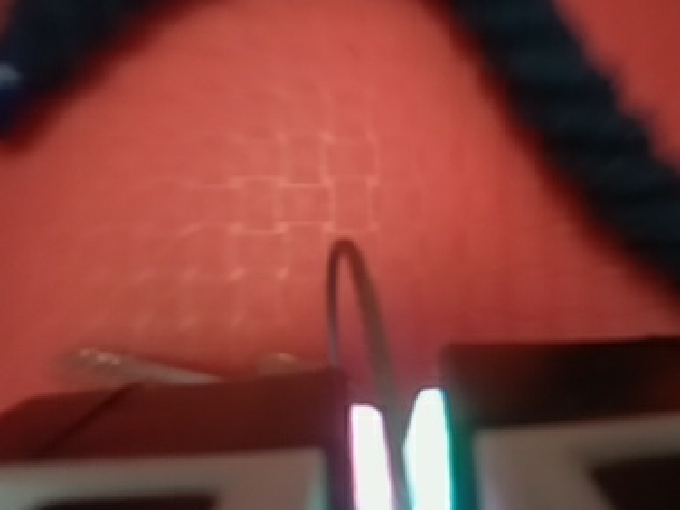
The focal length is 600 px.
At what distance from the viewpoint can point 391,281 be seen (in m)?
0.111

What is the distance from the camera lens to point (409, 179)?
0.112 m

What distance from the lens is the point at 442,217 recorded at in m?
0.111

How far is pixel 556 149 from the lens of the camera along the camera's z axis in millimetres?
105

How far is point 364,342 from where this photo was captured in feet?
0.363

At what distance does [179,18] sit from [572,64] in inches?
2.89

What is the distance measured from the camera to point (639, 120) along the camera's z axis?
0.097 metres

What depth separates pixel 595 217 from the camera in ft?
0.358

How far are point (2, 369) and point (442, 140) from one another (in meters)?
0.091

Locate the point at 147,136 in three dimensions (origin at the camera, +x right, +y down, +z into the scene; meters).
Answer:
(-0.036, -0.022, 0.113)

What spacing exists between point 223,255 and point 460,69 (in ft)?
0.187

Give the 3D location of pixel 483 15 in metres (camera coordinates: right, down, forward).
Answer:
(0.025, -0.043, 0.102)

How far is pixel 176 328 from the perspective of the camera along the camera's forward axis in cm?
11.2

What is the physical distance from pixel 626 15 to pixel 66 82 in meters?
0.109

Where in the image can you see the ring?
(355, 310)
